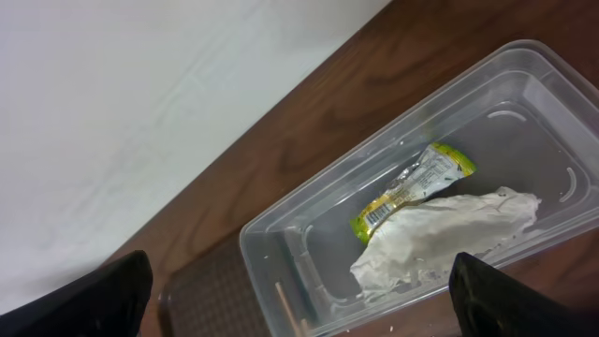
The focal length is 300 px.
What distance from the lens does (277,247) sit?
0.403m

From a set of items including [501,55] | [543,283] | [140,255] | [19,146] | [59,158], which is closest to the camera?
[140,255]

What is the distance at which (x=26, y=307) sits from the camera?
61 mm

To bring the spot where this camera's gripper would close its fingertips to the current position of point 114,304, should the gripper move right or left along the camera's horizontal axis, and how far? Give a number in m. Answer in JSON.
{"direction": "left", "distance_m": 0.047}

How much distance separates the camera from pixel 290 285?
401 mm

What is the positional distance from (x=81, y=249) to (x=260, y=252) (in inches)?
18.32

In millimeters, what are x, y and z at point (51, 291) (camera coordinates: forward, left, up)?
(703, 572, -291)

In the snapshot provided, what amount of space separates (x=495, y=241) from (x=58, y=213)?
1.931 feet

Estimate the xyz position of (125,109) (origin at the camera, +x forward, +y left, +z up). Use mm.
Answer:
(353, 200, 67)

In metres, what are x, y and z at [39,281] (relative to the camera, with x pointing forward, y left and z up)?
(0.637, 0.544, -0.242)

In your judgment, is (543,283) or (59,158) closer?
(543,283)

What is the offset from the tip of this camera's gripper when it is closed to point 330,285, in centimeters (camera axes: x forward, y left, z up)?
(28.3, -4.3, -11.2)

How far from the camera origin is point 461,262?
8.9 centimetres

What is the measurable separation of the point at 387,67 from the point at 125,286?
364mm

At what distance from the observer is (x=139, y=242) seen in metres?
0.624

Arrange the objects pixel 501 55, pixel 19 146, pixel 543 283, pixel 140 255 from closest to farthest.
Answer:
pixel 140 255, pixel 501 55, pixel 543 283, pixel 19 146

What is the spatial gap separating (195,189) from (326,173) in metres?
0.315

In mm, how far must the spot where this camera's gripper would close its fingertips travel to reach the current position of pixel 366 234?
243

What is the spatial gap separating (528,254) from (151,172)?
49.2 cm

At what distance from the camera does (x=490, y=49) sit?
31.1 centimetres

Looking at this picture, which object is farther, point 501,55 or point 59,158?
point 59,158

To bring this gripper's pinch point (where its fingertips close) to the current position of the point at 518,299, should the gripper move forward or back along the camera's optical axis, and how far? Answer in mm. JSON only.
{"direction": "back", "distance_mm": 27}

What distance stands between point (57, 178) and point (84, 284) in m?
0.428

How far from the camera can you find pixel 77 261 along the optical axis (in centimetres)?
62.8

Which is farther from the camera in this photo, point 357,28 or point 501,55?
point 357,28

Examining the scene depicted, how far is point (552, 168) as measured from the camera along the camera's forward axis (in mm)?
270

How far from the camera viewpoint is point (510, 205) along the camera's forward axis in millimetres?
272
